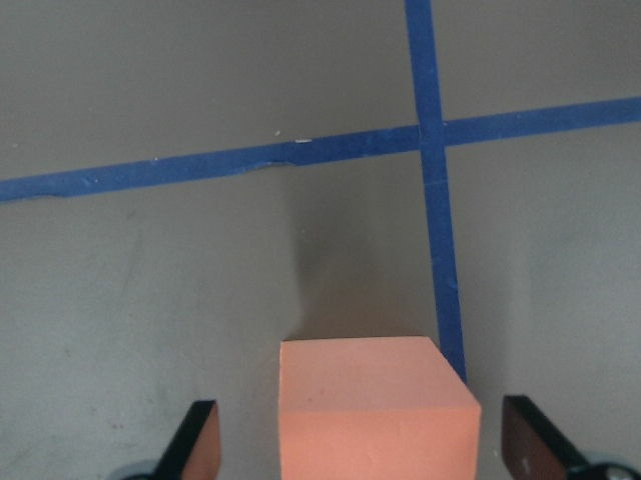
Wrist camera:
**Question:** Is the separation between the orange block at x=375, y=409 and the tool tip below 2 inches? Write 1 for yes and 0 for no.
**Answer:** 1

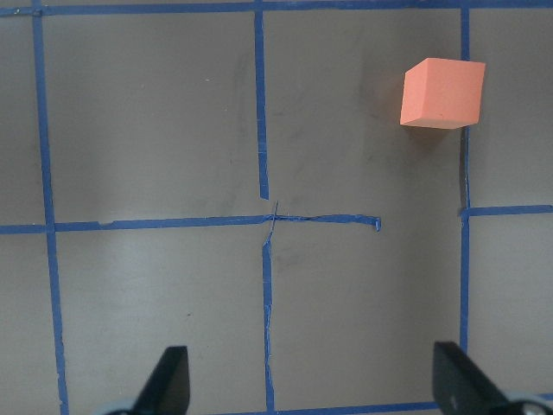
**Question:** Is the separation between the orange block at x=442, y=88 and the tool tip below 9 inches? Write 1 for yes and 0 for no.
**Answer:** 0

